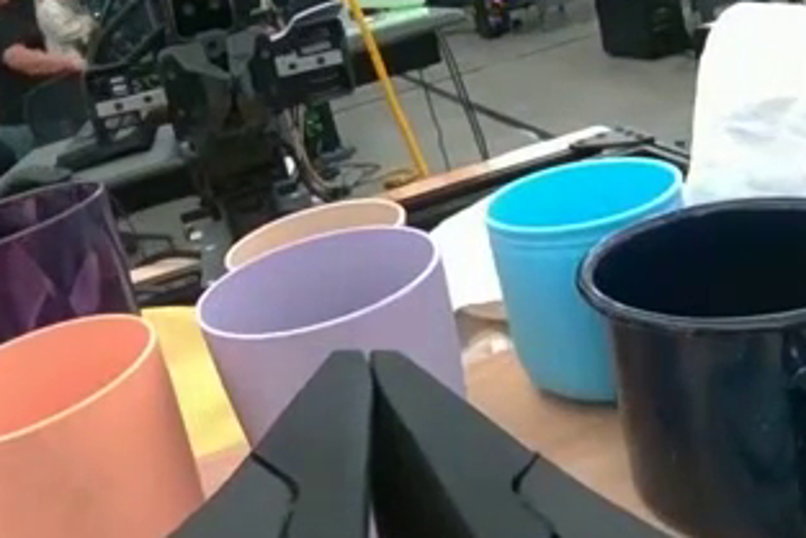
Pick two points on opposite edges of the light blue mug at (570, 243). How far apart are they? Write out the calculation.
Actual size: about 10.7 cm
Endpoints: (528, 371), (598, 161)
Apparent size = sqrt((598 - 528)^2 + (371 - 161)^2) = 221 px
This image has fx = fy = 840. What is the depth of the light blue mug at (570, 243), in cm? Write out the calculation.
Depth = focal length * actual size / apparent size = 840 * 10.7 / 221 = 40.7 cm
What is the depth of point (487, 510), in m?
0.066
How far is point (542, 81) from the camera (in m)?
5.120
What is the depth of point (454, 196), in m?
0.841
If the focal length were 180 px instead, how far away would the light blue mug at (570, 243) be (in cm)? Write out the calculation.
Depth = focal length * actual size / apparent size = 180 * 10.7 / 221 = 8.7 cm
